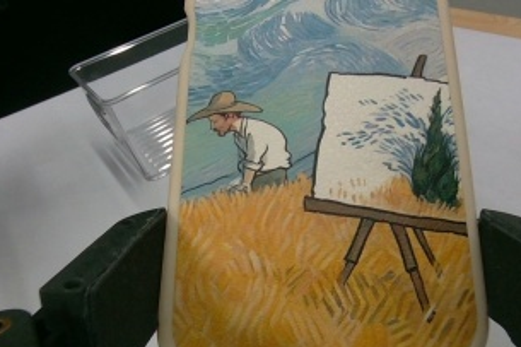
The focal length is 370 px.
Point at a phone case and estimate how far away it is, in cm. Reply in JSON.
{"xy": [321, 296], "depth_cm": 8.3}
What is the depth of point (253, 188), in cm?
8.9
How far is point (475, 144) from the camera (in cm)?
26.9
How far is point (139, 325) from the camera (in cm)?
7.5
